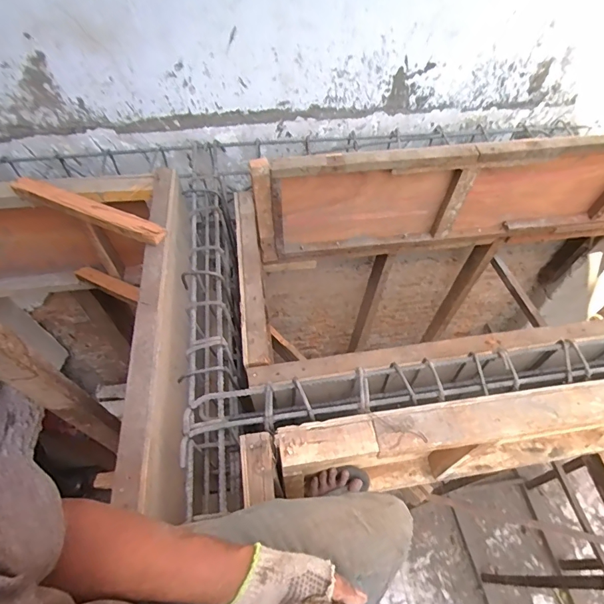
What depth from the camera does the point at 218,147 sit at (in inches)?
48.96

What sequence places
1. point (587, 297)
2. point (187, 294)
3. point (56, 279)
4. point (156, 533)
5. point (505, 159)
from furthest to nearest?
point (587, 297), point (56, 279), point (505, 159), point (187, 294), point (156, 533)

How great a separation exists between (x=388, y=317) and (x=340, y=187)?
48.80 inches

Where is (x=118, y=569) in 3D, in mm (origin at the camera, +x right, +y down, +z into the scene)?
(-179, 261, 400)

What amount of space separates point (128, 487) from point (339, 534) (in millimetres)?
343

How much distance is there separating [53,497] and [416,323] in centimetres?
222.9

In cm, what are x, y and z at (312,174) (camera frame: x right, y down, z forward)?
(3.2, -36.6, 112.5)

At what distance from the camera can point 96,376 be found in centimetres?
247.5

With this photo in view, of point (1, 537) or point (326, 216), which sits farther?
point (326, 216)

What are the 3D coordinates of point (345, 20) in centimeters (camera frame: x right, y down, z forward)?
(11.6, -74.4, 102.4)

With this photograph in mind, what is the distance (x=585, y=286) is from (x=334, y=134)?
1606mm

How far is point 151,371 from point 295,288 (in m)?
1.25

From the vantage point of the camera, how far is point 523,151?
1.12m

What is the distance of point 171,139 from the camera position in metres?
1.23

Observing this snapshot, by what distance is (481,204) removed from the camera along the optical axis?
131.5cm

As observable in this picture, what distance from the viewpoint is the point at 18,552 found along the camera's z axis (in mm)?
298

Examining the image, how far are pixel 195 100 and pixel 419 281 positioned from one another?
1396 mm

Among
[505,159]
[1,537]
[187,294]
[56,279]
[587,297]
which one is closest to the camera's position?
[1,537]

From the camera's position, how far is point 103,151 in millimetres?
1226

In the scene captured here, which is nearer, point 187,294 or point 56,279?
point 187,294

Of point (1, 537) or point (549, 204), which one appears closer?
point (1, 537)

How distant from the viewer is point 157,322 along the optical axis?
0.82m

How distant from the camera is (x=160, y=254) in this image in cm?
93.2
